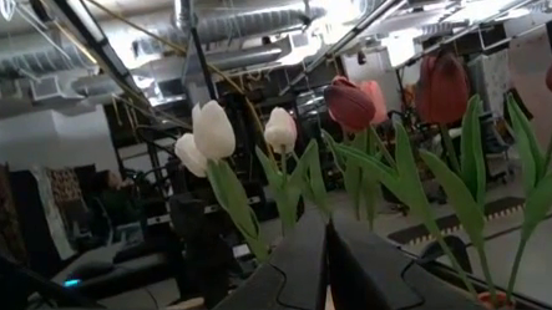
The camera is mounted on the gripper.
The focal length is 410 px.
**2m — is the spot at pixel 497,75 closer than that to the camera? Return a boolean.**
False

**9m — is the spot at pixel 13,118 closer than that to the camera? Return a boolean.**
True

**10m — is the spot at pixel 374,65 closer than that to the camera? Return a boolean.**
True

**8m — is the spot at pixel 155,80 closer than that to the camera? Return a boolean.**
True

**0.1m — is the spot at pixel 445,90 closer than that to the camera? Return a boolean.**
False

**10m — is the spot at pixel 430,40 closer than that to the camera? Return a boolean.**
True

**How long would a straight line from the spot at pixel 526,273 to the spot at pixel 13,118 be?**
5.29m

